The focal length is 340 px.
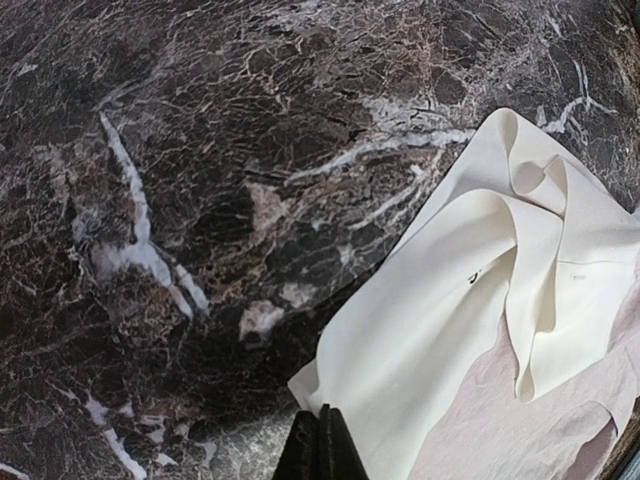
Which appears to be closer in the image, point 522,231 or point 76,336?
point 76,336

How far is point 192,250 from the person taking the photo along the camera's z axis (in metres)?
0.099

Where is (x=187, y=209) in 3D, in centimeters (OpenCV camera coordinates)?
(-3.7, -1.0, 9.8)

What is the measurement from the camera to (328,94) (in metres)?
0.107

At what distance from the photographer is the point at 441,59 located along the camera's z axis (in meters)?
0.118

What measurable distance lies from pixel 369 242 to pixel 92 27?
4.85 inches

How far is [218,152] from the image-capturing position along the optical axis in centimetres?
9.9

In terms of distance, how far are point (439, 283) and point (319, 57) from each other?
0.087 metres

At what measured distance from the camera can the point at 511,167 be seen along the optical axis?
0.125 m

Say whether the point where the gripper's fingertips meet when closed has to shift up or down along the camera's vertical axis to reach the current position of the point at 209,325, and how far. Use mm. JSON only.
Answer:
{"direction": "up", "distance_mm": 28}

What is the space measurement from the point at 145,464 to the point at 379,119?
0.149 m

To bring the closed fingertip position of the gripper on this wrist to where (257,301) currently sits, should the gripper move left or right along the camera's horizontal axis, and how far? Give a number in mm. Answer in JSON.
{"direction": "left", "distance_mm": 19}

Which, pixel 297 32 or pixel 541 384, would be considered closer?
pixel 297 32

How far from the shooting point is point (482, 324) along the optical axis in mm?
117

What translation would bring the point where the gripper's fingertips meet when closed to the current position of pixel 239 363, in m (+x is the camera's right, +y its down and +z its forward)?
(-0.025, -0.015, 0.011)

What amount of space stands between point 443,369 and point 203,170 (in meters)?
0.107

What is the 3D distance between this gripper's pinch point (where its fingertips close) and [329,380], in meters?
0.014

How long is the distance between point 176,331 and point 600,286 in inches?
7.52

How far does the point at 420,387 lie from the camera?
0.112 meters

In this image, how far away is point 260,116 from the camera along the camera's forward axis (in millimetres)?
102

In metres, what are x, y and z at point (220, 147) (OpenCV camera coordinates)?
(-0.028, -0.029, 0.099)

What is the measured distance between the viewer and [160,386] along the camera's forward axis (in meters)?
0.097

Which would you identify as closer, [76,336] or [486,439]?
[76,336]

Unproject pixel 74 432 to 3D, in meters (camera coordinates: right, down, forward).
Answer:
(-0.084, 0.068, 0.089)

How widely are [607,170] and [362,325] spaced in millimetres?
184
